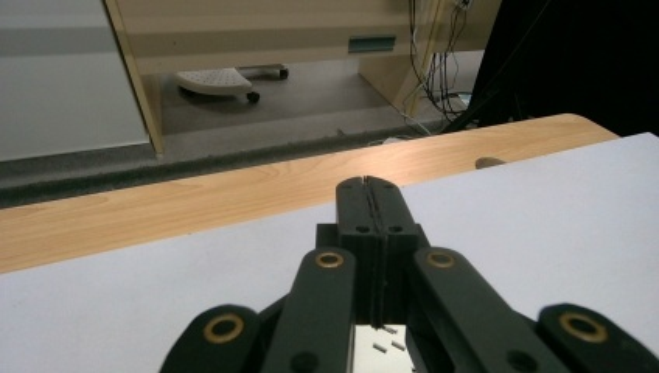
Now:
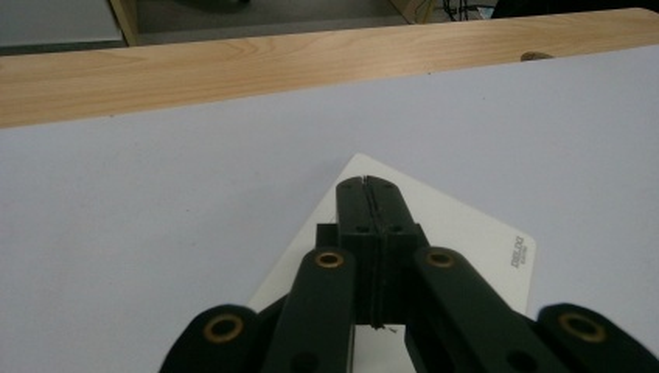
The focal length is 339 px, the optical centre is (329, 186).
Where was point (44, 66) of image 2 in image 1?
[134, 196]
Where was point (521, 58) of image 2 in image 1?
[475, 163]
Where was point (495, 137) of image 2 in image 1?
[451, 231]
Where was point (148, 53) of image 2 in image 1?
[203, 181]
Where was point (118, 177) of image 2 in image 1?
[199, 277]
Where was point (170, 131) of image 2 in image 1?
[228, 242]
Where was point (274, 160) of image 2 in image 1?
[299, 259]
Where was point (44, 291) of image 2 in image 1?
[163, 354]
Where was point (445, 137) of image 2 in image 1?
hidden
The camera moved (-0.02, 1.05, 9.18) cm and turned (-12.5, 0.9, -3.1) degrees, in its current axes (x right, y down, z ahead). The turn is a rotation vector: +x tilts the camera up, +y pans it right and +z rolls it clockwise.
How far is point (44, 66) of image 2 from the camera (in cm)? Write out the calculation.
In image 1: (134, 196)
Lens distortion: small
Corrected for the turn = (134, 196) rotated by (12.5, -0.9, 3.1) degrees = (124, 110)
Shift in x = 124 - 44 = 80 px
Pixels from centre = 124 - 329 = -205 px
Depth = (focal length × move right - pixels from centre × move ahead) / shift = (339 × (-0.02) - (-205) × 9.18) / 80 = (-6.78 - (-1881.9)) / 80 = 1875.12 / 80 = 23.4 cm
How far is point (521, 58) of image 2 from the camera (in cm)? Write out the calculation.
In image 1: (475, 163)
Lens distortion: small
Corrected for the turn = (475, 163) rotated by (12.5, -0.9, 3.1) degrees = (477, 95)
Shift in x = 477 - 521 = -44 px
Pixels from centre = 477 - 329 = 148 px
Depth = (focal length × move right - pixels from centre × move ahead) / shift = (339 × (-0.02) - 148 × 9.18) / (-44) = (-6.78 - 1358.64) / (-44) = -1365.42 / (-44) = 31.0 cm
